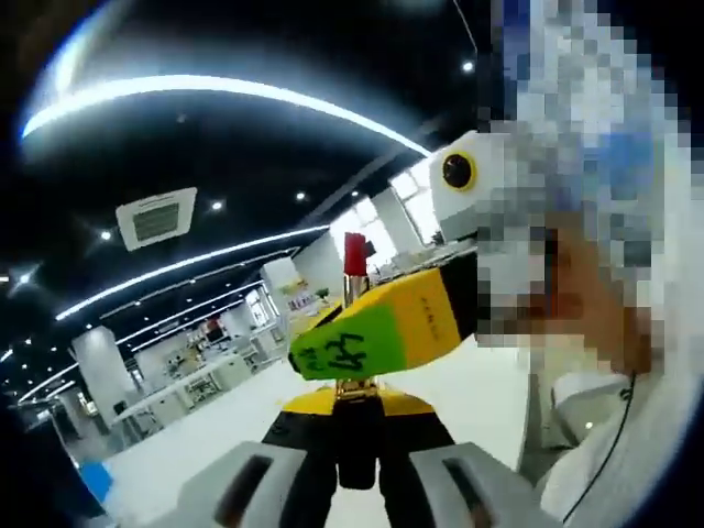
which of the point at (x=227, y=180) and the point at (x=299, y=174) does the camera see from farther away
The point at (x=299, y=174)
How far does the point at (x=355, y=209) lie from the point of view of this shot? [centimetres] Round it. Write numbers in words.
Five hundred ninety-three centimetres
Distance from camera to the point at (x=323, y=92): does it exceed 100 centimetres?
Yep
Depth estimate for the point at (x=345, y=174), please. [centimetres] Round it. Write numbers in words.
Four hundred thirty-eight centimetres
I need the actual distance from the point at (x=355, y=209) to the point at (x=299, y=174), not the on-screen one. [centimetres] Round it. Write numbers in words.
Two hundred fifty centimetres
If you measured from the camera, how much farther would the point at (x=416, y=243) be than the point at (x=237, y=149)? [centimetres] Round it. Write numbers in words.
Two hundred eighty centimetres
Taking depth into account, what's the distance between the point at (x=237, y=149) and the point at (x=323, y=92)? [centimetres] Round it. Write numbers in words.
One hundred twenty-seven centimetres
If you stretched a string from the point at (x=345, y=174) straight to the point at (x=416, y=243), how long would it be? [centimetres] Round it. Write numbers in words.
Two hundred seventeen centimetres
